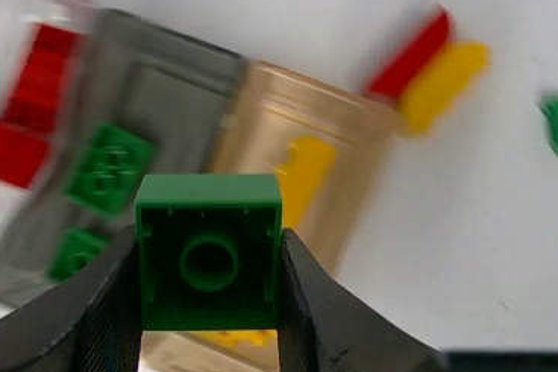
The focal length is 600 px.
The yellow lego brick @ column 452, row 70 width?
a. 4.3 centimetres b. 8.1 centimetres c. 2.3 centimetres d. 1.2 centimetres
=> c
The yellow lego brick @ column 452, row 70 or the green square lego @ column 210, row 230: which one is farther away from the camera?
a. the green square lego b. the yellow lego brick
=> b
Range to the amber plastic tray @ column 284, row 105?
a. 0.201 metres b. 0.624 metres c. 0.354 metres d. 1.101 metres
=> c
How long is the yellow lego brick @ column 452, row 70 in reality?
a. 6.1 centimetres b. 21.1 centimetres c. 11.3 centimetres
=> a
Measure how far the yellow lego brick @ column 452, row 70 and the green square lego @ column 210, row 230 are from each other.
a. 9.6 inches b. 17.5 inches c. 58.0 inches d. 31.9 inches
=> a
